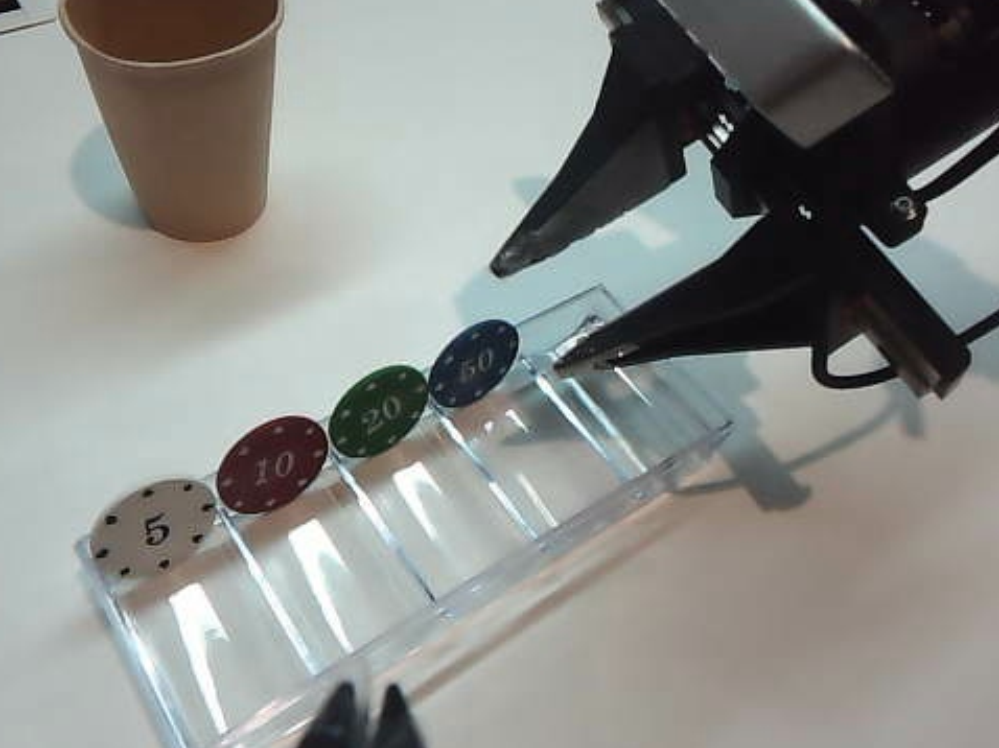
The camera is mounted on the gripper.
Does the end effector need a leftward or rightward shift to align with the tan paper cup at (178, 78)?
1) right 2) left
2) left

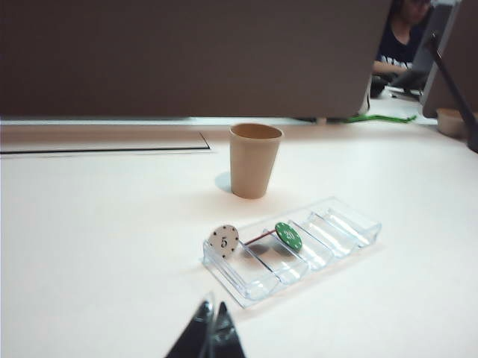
Does the end effector need a leftward or rightward shift to align with the tan paper cup?
1) right 2) left
1) right

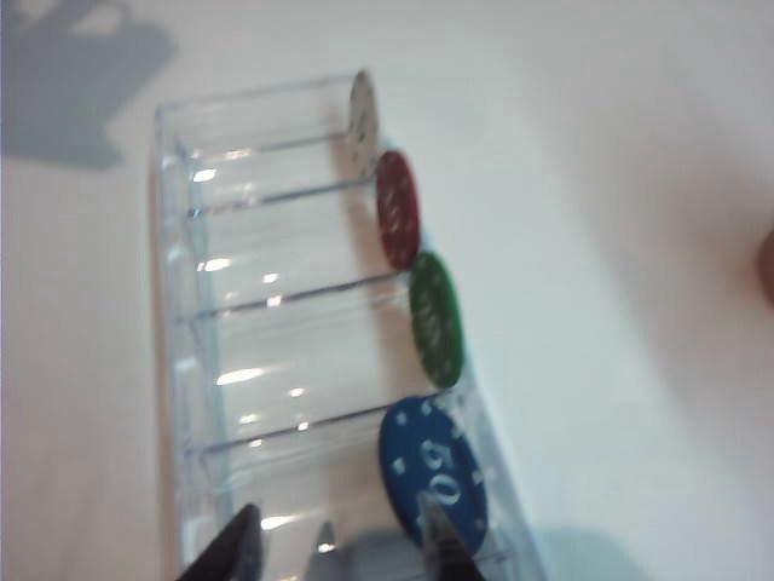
Does the end effector need a leftward or rightward shift to align with the chip at (432, 473)?
1) right 2) left
1) right

